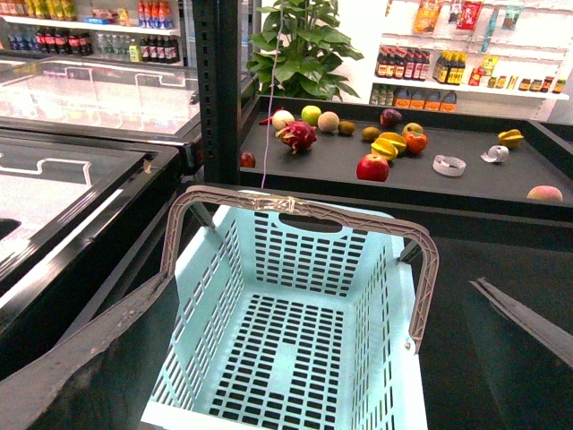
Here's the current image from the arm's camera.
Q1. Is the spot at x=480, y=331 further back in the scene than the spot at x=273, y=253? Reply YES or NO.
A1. NO

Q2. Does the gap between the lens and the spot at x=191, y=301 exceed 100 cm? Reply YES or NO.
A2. NO

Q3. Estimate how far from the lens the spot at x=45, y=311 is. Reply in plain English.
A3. Its depth is about 47.0 cm.

